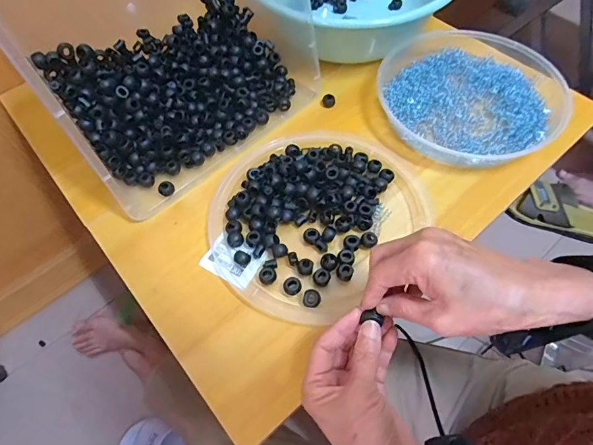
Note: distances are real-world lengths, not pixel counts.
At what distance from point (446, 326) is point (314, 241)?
0.19 meters

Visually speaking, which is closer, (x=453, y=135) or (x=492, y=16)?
(x=453, y=135)

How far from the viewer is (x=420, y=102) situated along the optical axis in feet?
1.70

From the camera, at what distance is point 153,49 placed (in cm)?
48.8

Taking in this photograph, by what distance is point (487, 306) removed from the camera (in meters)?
0.25

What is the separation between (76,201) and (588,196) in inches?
44.98

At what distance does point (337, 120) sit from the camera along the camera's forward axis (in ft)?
1.72

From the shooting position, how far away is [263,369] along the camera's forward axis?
37.0 centimetres

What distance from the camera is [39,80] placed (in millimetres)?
314

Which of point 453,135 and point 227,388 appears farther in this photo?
point 453,135

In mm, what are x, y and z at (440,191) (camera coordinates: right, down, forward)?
(167, -36, 461)

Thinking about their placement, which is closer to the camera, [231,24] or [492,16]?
[231,24]

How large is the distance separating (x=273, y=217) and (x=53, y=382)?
0.75m

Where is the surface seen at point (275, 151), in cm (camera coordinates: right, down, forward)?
(-2.6, -8.7, 48.9)

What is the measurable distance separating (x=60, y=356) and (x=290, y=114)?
0.76 metres

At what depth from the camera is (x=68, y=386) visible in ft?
2.80

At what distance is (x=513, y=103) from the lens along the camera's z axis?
508 millimetres

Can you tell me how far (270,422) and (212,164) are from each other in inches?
11.69

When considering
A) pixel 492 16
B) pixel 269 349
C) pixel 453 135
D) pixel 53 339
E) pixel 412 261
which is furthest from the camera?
pixel 492 16

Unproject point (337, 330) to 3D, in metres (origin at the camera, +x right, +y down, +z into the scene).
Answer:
(0.033, 0.085, 0.314)

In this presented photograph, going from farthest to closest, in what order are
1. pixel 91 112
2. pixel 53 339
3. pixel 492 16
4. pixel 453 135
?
pixel 492 16 > pixel 53 339 > pixel 453 135 > pixel 91 112

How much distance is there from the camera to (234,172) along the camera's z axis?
0.47m

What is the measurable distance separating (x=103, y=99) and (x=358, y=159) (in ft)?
0.98
